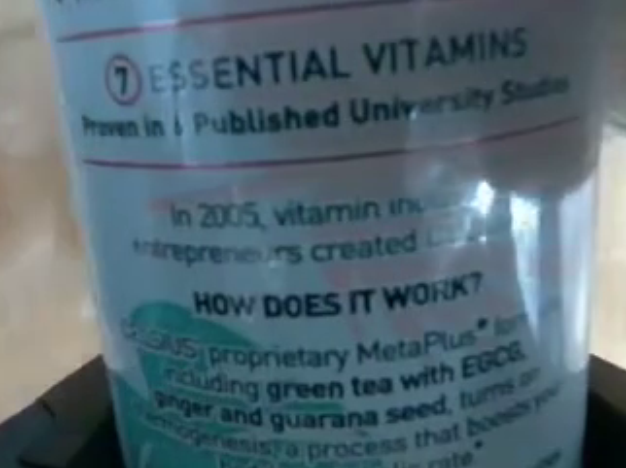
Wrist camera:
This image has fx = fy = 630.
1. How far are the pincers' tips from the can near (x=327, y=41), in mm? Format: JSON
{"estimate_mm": 67}
